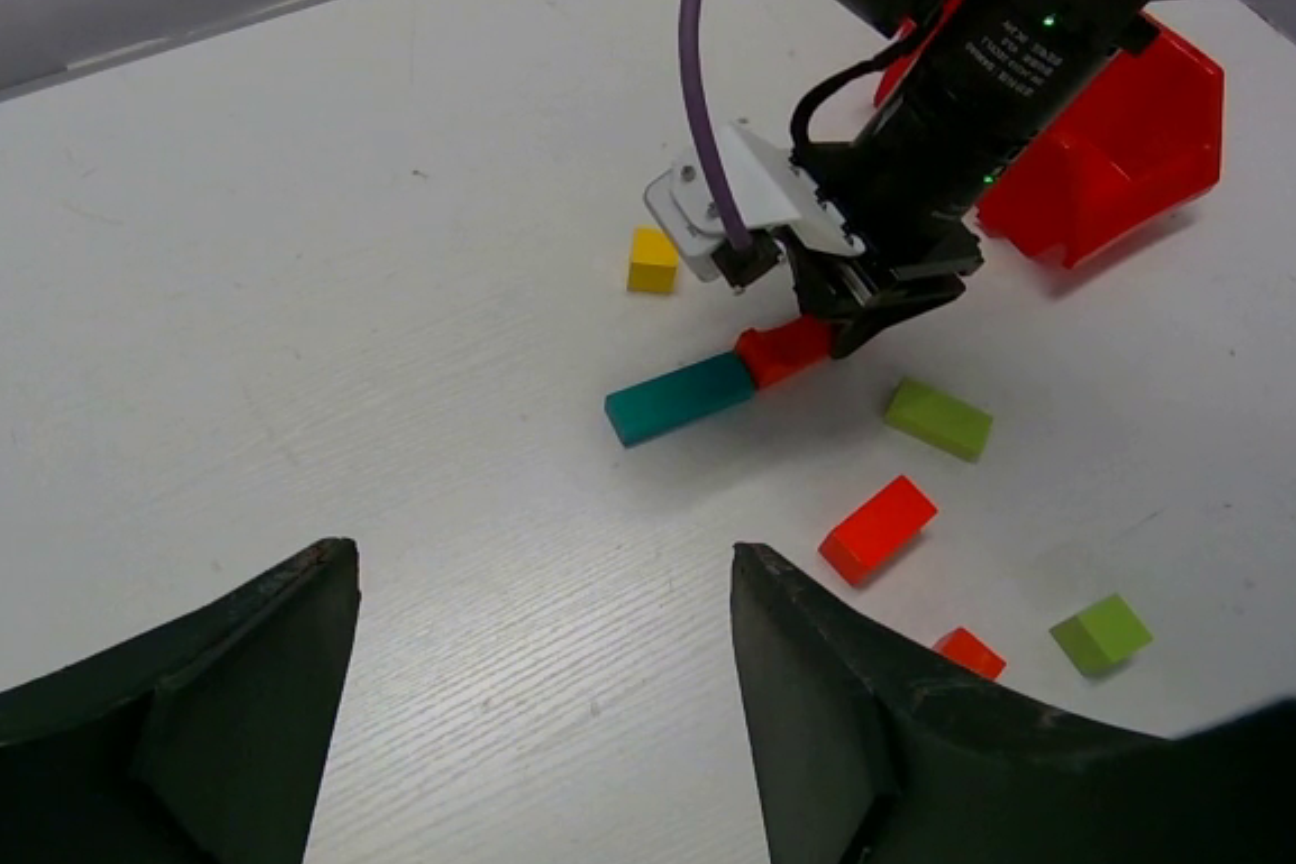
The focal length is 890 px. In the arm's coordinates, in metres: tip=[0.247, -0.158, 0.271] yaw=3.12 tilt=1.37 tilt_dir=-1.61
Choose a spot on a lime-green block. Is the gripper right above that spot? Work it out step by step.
Lime-green block: at (926, 414)
Spot straight below the gripper: (523, 779)
Gap right in the image ~ 0.203 m
Gap up in the image ~ 0.179 m
Image right, in the arm's axes = (cos(yaw), sin(yaw)) = (cos(3.12), sin(3.12)) = (-1.000, 0.022)
Image up, in the arm's axes = (-sin(yaw), cos(yaw)) = (-0.022, -1.000)
Move = gap right * image right + gap up * image up = 0.203 * (-1.000, 0.022) + 0.179 * (-0.022, -1.000) = (-0.207, -0.175) m
Goal = tip + move = (0.247, -0.158) + (-0.207, -0.175) = (0.040, -0.333) m
Distance to move = sqrt((-0.207)**2 + (-0.175)**2) = 0.271 m
Lined up (within 0.02 m)? 0.271 >= 0.02, so no
